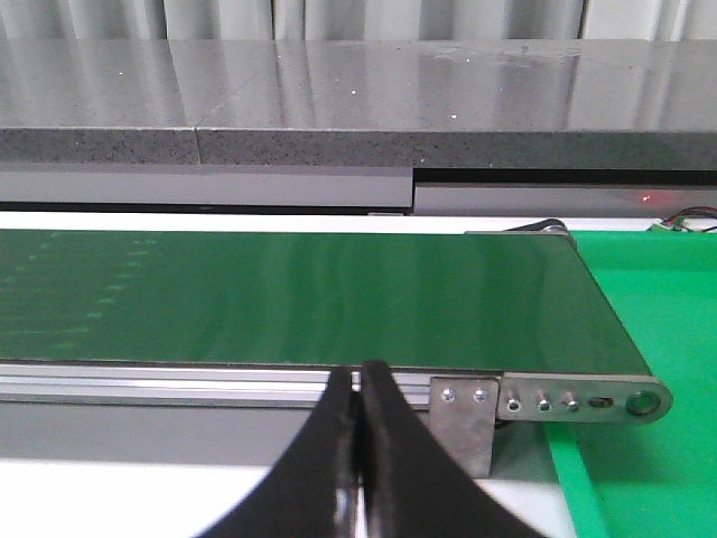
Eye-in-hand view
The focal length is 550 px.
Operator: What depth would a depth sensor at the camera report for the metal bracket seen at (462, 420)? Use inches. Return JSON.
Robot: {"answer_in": 11.1}
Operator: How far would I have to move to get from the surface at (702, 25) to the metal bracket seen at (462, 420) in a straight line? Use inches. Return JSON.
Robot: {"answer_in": 44.2}
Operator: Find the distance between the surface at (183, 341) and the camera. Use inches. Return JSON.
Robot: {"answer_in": 11.7}
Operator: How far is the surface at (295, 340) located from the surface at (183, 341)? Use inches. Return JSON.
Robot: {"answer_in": 2.4}
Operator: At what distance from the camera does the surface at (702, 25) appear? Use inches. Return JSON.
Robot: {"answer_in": 41.8}
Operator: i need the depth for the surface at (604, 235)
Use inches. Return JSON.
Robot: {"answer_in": 19.0}
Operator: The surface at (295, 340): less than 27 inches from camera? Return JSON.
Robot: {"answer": true}
